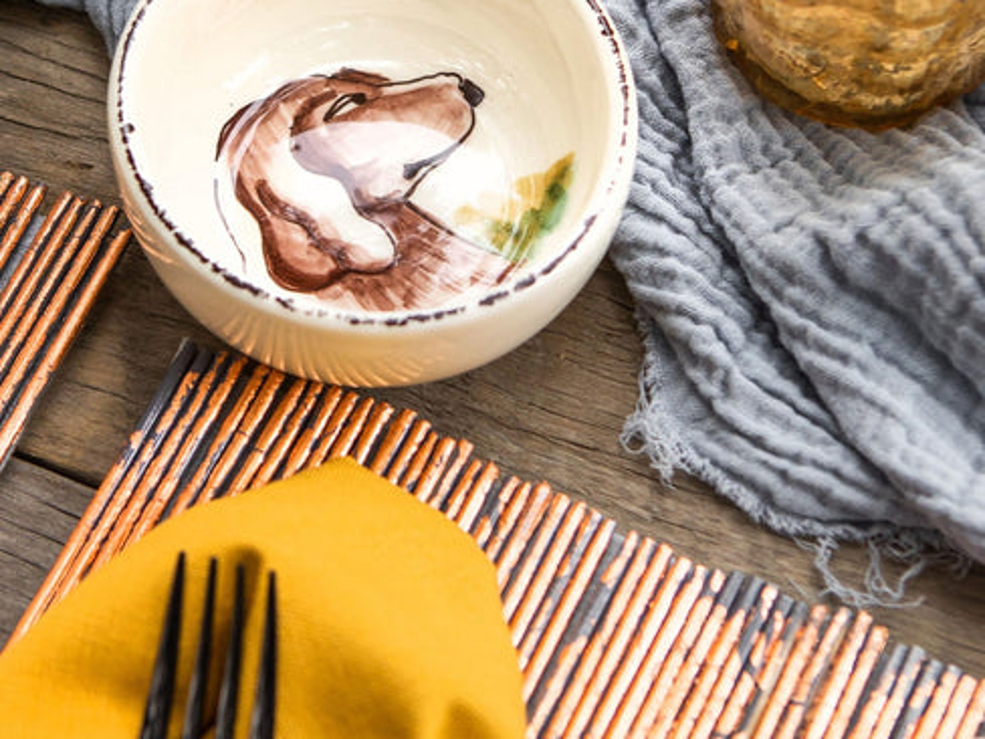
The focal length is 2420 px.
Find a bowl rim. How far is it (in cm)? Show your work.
Position in the image: (471, 301)
Edge pixels: (112, 112), (636, 140)
Size in pixels = sqrt((636 - 112)^2 + (140 - 112)^2) = 525 px
True size: about 9.8 cm
Distance = focal length * true size / size in pixels = 2420 * 9.8 / 525 = 45.2 cm
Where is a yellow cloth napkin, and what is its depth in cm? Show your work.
Position in the image: (336, 622)
Edge pixels: (1, 655), (497, 598)
Size in pixels = sqrt((497 - 1)^2 + (655 - 598)^2) = 499 px
True size: about 9.1 cm
Distance = focal length * true size / size in pixels = 2420 * 9.1 / 499 = 44.1 cm
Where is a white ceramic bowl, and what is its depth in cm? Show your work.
Position in the image: (372, 136)
Edge pixels: (110, 95), (630, 172)
Size in pixels = sqrt((630 - 110)^2 + (172 - 95)^2) = 526 px
True size: about 10.7 cm
Distance = focal length * true size / size in pixels = 2420 * 10.7 / 526 = 49.2 cm
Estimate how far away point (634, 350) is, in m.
0.489
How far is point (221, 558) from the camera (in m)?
0.445
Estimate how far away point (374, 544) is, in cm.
45.0
